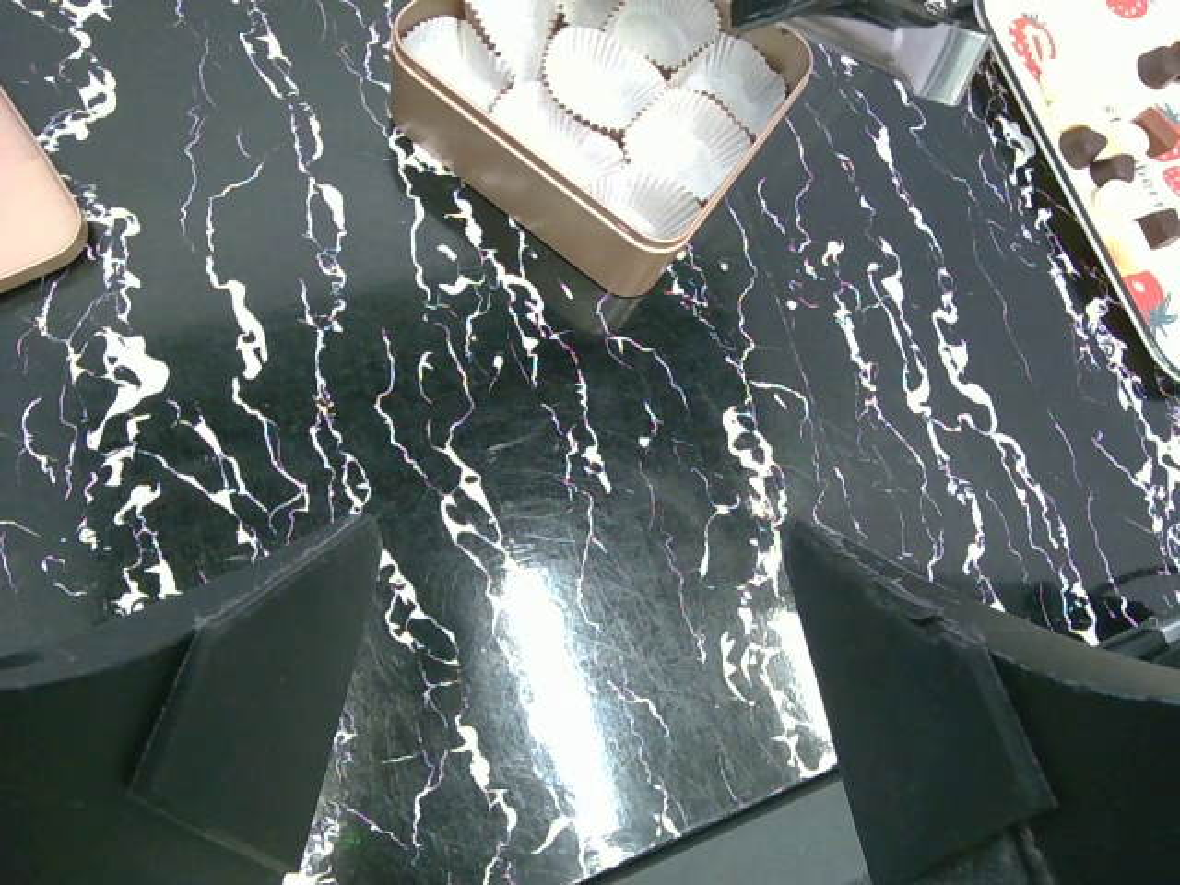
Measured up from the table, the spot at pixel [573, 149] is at 3 centimetres.
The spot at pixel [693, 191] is 3 centimetres above the table.
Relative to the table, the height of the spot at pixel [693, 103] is 3 centimetres.
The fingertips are 22 centimetres off the table.
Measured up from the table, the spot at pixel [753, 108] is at 3 centimetres.
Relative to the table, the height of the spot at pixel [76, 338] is 0 centimetres.
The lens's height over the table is 36 centimetres.
